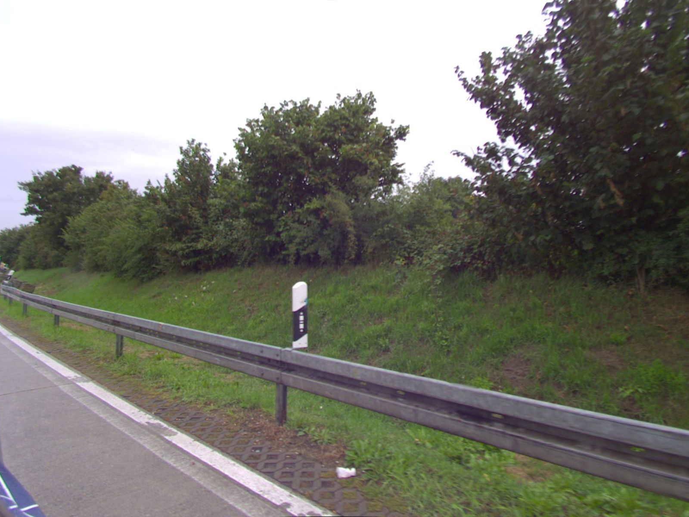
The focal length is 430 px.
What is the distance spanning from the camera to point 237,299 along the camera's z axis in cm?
1029

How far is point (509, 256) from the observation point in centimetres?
726

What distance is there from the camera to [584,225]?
7.02 metres

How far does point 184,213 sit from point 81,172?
28.4 m

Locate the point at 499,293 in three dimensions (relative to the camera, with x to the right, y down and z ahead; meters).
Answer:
(2.34, 0.51, 6.57)

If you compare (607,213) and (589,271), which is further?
(589,271)

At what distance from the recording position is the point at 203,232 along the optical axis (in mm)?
13653

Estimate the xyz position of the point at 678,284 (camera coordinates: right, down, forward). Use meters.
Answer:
(4.23, 0.32, 5.56)

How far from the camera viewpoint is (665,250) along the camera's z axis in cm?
532

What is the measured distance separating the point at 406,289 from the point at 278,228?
4.34 m

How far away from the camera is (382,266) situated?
900 cm

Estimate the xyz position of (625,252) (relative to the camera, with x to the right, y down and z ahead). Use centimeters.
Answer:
(386, -8, 602)

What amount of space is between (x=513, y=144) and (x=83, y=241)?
30649 millimetres

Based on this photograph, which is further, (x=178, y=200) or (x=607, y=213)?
(x=178, y=200)

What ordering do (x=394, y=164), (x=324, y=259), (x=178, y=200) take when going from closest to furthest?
(x=324, y=259) < (x=394, y=164) < (x=178, y=200)

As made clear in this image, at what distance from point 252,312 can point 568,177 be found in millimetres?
6554

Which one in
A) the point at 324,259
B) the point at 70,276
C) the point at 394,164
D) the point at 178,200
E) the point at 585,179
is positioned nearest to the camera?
the point at 585,179

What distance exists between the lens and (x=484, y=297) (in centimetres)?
665

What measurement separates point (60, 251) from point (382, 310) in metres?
37.0

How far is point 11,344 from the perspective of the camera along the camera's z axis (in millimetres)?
7687

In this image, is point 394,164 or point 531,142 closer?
point 531,142

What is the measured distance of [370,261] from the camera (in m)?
9.99

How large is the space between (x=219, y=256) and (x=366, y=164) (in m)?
6.41
